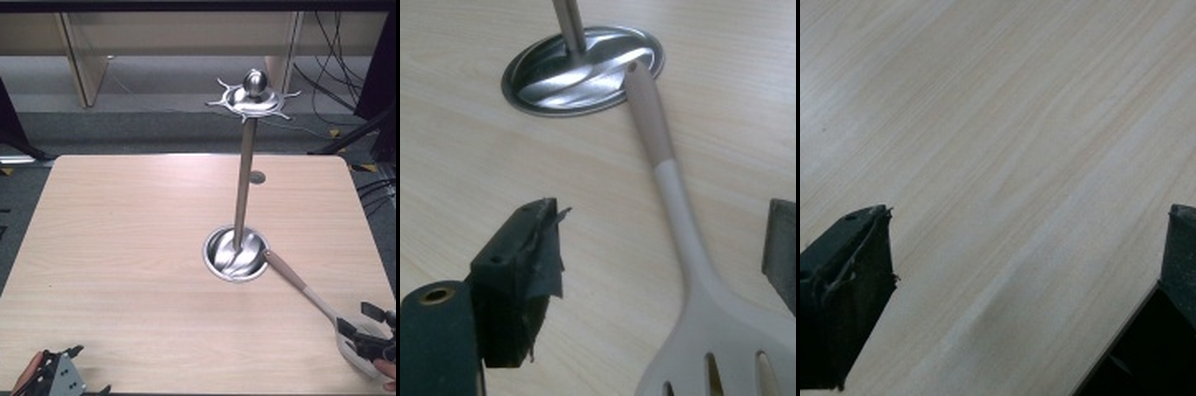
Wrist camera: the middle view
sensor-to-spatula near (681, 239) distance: 19.0 centimetres.
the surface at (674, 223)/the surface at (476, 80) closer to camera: The surface at (674, 223).
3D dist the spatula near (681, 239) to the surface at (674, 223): 1.2 centimetres.
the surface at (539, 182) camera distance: 24.6 centimetres.
